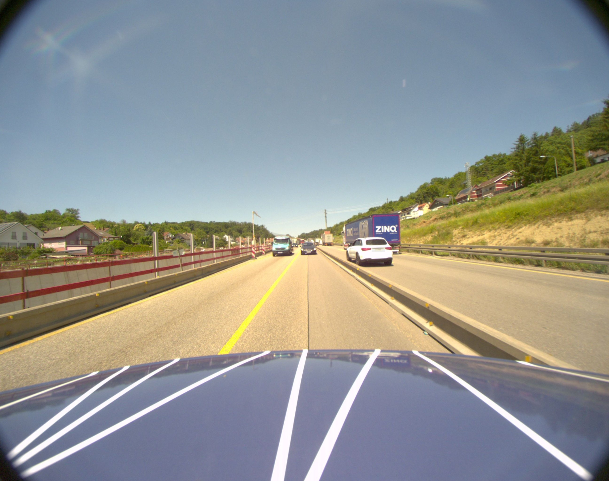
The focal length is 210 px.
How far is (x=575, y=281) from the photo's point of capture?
7.14 m

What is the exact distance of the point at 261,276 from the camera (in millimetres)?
10497

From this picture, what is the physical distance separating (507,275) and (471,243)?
12.0 meters

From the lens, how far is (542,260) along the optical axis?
8.99 meters

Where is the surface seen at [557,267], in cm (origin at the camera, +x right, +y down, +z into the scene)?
(1039, 103, 883)

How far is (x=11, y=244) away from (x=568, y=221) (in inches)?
4284

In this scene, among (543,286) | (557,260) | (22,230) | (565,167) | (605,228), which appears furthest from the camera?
(22,230)

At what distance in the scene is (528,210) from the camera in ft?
54.9

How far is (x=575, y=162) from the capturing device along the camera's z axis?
43.9m

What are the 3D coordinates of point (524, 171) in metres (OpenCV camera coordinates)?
(51.83, -17.02, 50.78)

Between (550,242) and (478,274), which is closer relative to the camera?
(478,274)

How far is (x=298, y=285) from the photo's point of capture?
26.5ft

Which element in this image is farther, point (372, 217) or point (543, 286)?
point (372, 217)

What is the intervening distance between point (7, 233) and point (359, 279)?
9868 cm

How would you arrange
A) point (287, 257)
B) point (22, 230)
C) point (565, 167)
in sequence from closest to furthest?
point (287, 257), point (565, 167), point (22, 230)

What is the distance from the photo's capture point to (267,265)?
1514 centimetres

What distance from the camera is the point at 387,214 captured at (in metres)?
18.8

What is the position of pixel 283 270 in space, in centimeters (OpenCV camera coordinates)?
(-132, 161, 1252)

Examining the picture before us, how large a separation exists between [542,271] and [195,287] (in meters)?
14.2

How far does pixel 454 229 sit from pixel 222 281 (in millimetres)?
24527

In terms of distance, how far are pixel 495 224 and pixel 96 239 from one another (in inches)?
4439

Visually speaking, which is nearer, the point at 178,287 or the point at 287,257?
the point at 178,287

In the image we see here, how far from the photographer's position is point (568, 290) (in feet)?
20.3
